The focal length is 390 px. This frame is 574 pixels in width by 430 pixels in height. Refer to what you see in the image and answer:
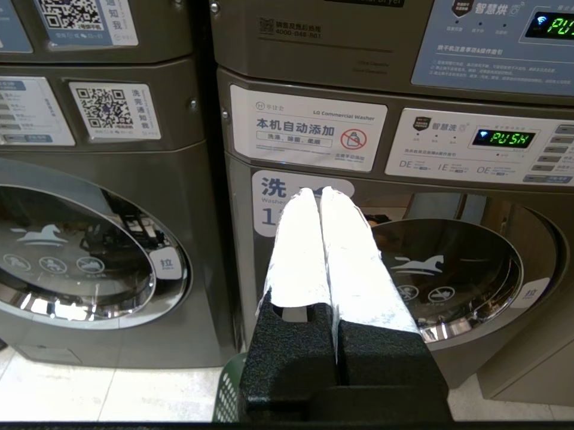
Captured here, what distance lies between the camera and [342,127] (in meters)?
0.488

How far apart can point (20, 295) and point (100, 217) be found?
37.4cm

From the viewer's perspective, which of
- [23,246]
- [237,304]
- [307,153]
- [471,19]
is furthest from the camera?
[237,304]

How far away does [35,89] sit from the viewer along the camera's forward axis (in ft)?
1.588

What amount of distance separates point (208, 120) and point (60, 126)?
198mm

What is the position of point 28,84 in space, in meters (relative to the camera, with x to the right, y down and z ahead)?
(-0.317, -0.160, 0.478)

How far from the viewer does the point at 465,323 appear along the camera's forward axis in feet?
2.847

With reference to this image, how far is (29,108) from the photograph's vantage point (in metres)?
0.503

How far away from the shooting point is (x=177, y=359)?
1.147 metres

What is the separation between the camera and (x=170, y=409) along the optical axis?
1138 millimetres

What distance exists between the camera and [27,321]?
960 mm

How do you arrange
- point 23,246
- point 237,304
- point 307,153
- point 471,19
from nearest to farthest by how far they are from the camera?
1. point 471,19
2. point 307,153
3. point 23,246
4. point 237,304

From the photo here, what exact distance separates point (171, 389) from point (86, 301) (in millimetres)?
443

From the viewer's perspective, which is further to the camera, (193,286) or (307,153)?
(193,286)

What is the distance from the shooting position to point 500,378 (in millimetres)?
1128

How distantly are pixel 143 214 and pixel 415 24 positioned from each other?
20.09 inches

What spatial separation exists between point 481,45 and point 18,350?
1.325 m

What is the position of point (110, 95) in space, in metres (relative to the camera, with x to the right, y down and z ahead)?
(-0.225, -0.152, 0.499)

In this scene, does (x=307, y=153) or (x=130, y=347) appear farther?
(x=130, y=347)

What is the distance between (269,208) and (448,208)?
27.3 centimetres

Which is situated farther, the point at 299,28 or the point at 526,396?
the point at 526,396

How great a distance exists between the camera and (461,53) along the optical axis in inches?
15.84

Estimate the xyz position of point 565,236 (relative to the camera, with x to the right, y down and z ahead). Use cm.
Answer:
(46.0, 3.6, 64.4)
